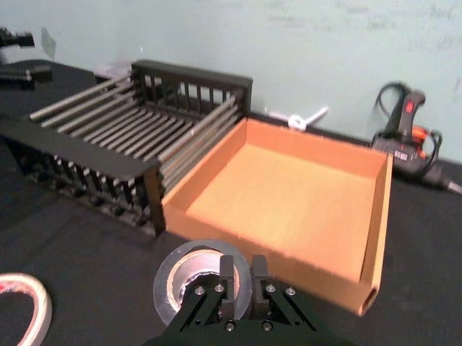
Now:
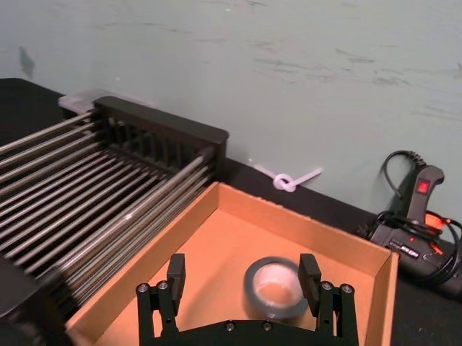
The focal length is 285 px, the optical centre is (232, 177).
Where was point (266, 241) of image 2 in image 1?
[289, 162]
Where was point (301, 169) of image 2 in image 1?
[310, 110]
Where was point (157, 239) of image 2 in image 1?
[210, 155]
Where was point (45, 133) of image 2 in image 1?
[101, 88]
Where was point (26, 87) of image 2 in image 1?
[49, 66]
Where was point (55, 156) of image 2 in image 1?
[107, 109]
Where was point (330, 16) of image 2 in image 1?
out of view
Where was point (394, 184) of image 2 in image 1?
[387, 111]
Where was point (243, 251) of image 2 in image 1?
[272, 168]
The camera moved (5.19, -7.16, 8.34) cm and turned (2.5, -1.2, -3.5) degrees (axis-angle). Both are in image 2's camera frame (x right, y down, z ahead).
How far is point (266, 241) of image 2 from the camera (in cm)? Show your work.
Match in image 1: (289, 162)
Lens distortion: small
With the camera's turn undone = (289, 162) rotated by (-2.5, 1.2, 3.5) degrees = (296, 178)
Disparity in y = 178 - 241 = -63 px
Pixels from centre = 178 - 177 = 1 px
Depth = (focal length · move down - pixels from centre · move ahead) / disparity = (285 · (-7.16) - 1 · 8.34) / (-63) = (-2040.6 - 8.34) / (-63) = -2048.94 / (-63) = 32.5 cm
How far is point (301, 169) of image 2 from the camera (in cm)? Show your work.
Match in image 1: (310, 110)
Lens distortion: small
With the camera's turn undone = (310, 110) rotated by (-2.5, 1.2, 3.5) degrees = (319, 128)
Disparity in y = 128 - 169 = -41 px
Pixels from centre = 128 - 177 = -49 px
Depth = (focal length · move down - pixels from centre · move ahead) / disparity = (285 · (-7.16) - (-49) · 8.34) / (-41) = (-2040.6 - (-408.66)) / (-41) = -1631.94 / (-41) = 39.8 cm
